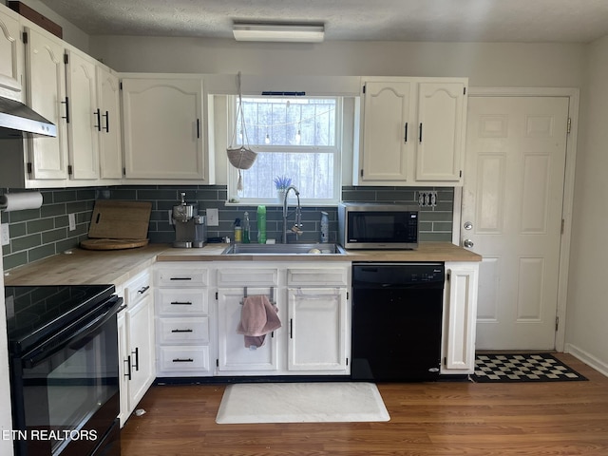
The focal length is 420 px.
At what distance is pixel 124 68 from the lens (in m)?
3.15

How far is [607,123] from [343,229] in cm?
204

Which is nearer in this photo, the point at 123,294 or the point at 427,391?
the point at 123,294

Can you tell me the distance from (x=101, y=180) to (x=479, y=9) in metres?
2.58

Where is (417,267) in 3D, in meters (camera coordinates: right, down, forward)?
(0.74, 0.26, 2.76)

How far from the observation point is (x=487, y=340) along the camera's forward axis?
3.43 metres

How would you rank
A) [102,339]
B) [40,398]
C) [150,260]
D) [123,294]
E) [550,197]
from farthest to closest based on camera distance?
1. [550,197]
2. [150,260]
3. [123,294]
4. [102,339]
5. [40,398]

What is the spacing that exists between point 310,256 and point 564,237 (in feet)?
6.94

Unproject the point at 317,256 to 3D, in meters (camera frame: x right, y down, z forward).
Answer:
(0.09, 0.18, 2.74)

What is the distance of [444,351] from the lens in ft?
9.39

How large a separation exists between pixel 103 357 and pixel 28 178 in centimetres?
90

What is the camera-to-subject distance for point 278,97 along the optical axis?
3.11 metres

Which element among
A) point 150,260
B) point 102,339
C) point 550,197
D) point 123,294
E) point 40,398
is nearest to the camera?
point 40,398

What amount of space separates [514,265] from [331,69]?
2.12m

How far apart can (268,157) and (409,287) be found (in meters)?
1.50

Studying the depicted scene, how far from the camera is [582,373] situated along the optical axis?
3.04m

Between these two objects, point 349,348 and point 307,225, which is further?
point 307,225

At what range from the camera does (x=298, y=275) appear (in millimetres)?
2752

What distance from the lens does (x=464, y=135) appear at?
3.00 m

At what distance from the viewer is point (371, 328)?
2795 mm

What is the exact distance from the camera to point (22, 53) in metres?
1.89

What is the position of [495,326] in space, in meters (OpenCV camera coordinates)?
(1.55, 0.80, 3.41)

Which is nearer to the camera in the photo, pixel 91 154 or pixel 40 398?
pixel 40 398
